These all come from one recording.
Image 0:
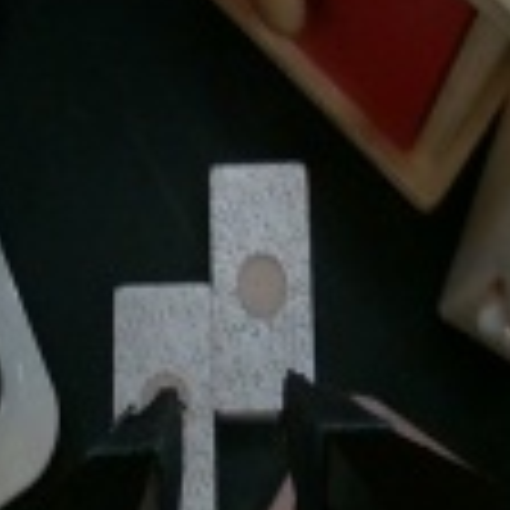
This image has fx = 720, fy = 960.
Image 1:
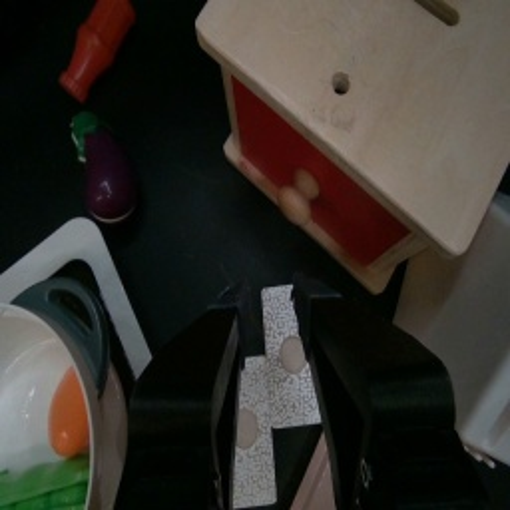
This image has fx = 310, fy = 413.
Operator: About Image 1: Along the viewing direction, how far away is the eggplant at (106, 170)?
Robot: roughly 239 millimetres
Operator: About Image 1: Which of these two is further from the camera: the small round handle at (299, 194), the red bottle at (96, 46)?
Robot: the red bottle
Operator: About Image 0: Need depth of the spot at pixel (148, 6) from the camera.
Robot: roughly 318 millimetres
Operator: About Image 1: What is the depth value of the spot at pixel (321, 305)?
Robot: roughly 110 millimetres
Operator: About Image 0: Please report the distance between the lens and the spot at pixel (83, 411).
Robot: roughly 272 millimetres
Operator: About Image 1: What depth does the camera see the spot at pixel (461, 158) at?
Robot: roughly 140 millimetres
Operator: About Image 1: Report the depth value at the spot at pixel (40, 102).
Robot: roughly 285 millimetres
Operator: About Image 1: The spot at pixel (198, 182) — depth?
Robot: roughly 264 millimetres
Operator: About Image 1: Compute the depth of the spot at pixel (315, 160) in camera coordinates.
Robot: roughly 175 millimetres
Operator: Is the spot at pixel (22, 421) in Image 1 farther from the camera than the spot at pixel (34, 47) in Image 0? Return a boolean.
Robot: false
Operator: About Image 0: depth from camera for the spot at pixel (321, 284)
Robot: roughly 289 millimetres
